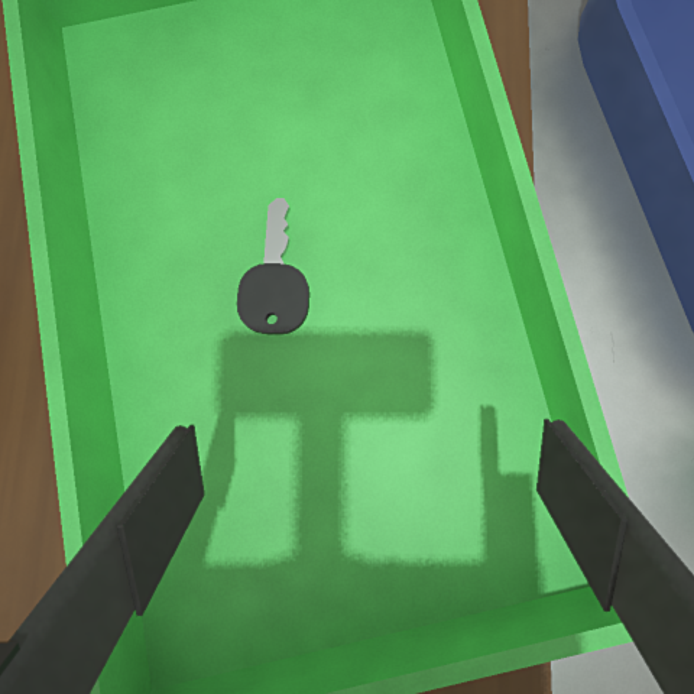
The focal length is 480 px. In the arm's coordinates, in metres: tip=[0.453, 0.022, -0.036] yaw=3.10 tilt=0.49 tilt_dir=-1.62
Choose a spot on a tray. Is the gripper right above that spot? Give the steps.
Tray: pixel (344, 414)
Going straight down, the gripper lands at: (368, 448)
Offset right in the picture ~ -0.009 m
Offset up in the picture ~ 0.013 m
Picture right, in the arm's axes = (cos(yaw), sin(yaw)) = (cos(3.10), sin(3.10)) = (-0.999, 0.042)
Picture up, in the arm's axes = (-sin(yaw), cos(yaw)) = (-0.042, -0.999)
Move = offset right * picture right + offset up * picture up = -0.009 * (-0.999, 0.042) + 0.013 * (-0.042, -0.999) = (0.008, -0.013) m
Target = tip + move = (0.453, 0.022) + (0.008, -0.013) = (0.461, 0.009) m
Length of the move = sqrt(0.008**2 + (-0.013)**2) = 0.015 m
Lined up (within 0.02 m)? 0.015 < 0.02, so yes
